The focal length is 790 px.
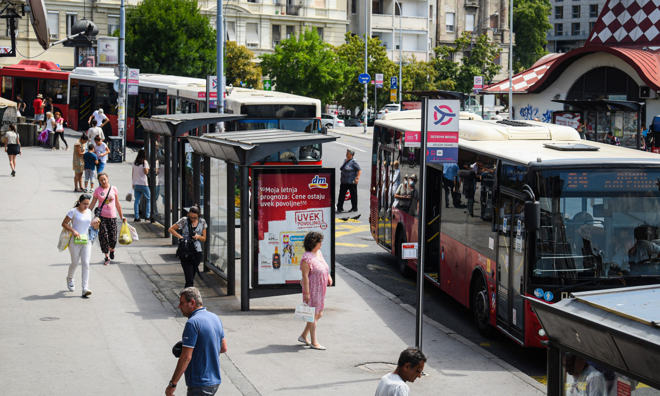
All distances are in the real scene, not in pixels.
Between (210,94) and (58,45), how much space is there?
1714 inches

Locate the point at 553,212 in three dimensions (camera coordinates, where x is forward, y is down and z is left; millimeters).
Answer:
(9138, 167, -2568)

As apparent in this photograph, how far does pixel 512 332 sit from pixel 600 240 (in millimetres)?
1638

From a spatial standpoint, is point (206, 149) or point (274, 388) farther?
point (206, 149)

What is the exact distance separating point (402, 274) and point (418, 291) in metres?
6.01

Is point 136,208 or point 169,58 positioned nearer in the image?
point 136,208

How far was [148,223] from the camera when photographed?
1919 cm

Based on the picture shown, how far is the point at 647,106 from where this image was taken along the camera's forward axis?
91.9 ft

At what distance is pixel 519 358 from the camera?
1027cm

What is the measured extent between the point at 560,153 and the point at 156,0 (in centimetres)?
4859

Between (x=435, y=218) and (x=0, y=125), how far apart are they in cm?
2736

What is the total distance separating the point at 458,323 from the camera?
11.9m

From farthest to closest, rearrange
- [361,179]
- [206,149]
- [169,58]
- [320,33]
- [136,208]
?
[320,33]
[169,58]
[361,179]
[136,208]
[206,149]

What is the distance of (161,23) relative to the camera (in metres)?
53.8

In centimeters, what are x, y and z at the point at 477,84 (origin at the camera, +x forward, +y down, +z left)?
(4149, -591, -773)

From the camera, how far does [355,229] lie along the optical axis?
2017 centimetres

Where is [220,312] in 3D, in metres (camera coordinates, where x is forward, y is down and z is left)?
(11.70, 1.69, 1.60)

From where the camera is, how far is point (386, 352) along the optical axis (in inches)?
399

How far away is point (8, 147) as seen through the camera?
84.0ft

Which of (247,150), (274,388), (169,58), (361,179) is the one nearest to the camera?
(274,388)

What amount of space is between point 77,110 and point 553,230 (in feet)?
114

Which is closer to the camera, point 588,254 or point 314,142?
point 588,254

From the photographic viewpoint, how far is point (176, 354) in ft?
22.2
